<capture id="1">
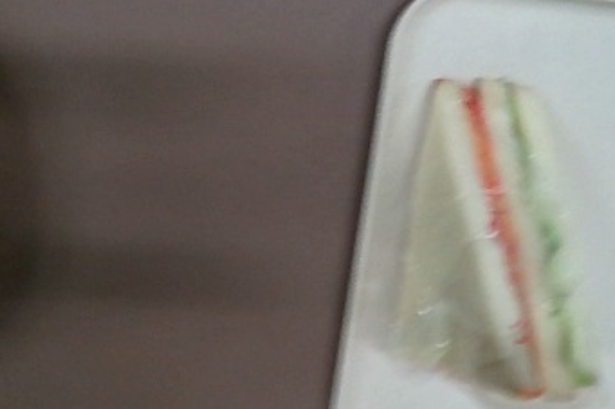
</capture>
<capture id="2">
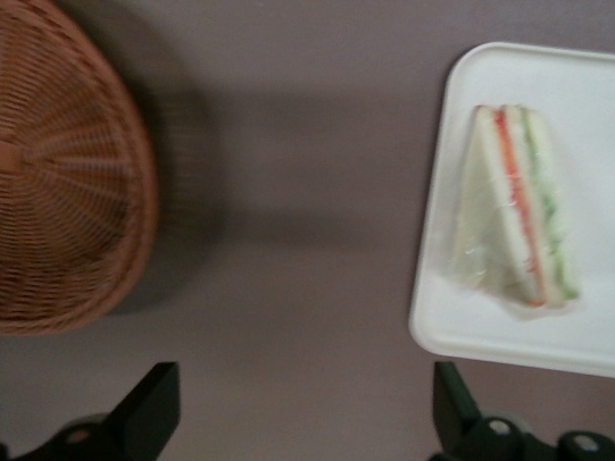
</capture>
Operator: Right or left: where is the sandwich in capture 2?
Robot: right
